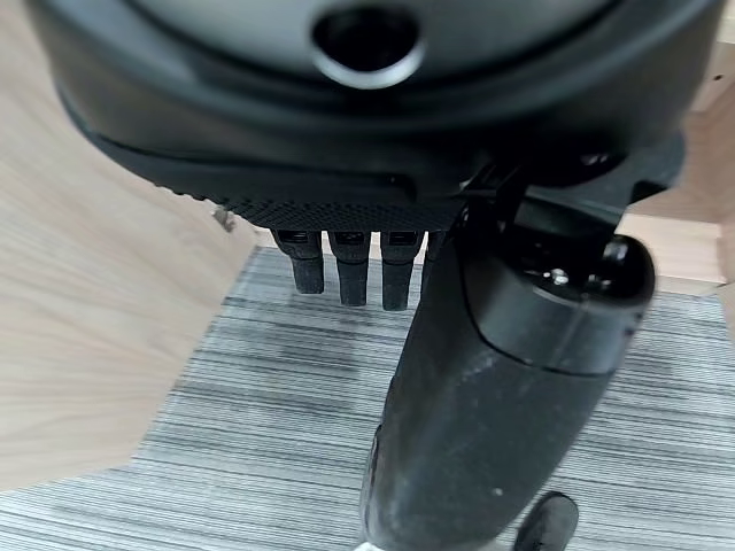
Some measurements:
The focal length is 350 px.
Q: dist the surface at (383,168) to the surface at (160,234)? No need to be exact.
A: 38 cm
Q: distance the surface at (294,385) and the surface at (679,302)
No need to be exact.
A: 63 cm
Q: Assess if the surface at (59,132) is at a larger distance from the camera than the surface at (294,385).
A: no
Q: The surface at (383,168) — depth? No need to be exact.
A: 6 cm
Q: distance camera the surface at (264,496)
No need to be exact.
A: 49 cm
Q: In the actual world, the surface at (345,312) is how far from the surface at (59,132)? No need to be exact.
A: 40 cm
